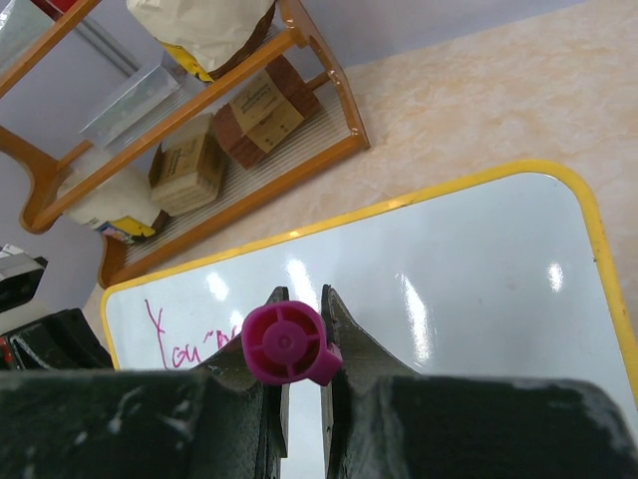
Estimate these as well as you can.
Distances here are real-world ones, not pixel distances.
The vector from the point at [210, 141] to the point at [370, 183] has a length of 0.285m.
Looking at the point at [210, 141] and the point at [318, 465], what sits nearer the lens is the point at [318, 465].
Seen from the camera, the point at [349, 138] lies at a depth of 0.492m.
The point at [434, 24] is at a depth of 0.523m.
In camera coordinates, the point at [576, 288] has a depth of 0.162m.
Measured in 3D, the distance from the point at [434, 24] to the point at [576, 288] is 0.481m.
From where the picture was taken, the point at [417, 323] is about 0.195m away.
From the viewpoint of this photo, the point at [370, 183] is 0.468m away.
